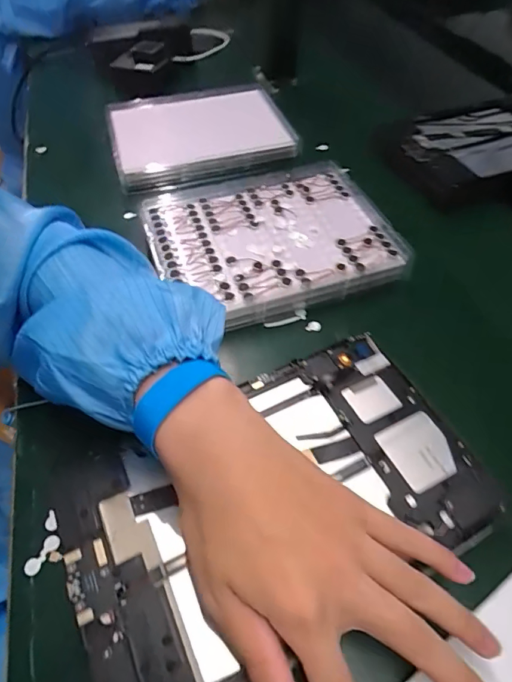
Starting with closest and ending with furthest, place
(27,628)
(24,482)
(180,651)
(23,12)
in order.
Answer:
(180,651), (27,628), (24,482), (23,12)

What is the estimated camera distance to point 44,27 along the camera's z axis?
2.573 ft

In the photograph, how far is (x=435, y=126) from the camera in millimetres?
531

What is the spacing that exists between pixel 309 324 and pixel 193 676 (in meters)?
0.252

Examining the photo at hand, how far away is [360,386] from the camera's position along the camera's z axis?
0.990 ft

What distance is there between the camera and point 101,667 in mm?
202

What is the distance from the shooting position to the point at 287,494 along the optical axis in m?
0.201

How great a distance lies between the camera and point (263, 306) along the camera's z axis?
0.356m

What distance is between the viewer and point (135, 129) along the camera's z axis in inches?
28.18

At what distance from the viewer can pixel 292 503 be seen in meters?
0.200

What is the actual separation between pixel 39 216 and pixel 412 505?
1.041 ft

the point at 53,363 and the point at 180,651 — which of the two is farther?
the point at 53,363

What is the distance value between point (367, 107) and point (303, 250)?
0.317 metres

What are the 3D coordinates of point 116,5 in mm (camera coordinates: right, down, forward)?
(-257, -619, 812)

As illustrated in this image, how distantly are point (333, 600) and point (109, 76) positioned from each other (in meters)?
0.742

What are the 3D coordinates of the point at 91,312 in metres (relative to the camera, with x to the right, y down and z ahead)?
(-0.091, -0.016, 0.239)

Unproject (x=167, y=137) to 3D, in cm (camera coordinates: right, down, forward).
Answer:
(-14.2, -32.8, 70.3)

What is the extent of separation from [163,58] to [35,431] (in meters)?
0.619

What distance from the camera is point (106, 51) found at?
26.23 inches

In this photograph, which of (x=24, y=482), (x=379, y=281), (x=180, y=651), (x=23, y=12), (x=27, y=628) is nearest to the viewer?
(x=180, y=651)

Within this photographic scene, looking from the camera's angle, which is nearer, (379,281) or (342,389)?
(342,389)

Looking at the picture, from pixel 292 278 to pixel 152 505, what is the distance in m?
0.212

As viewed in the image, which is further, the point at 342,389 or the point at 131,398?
the point at 342,389
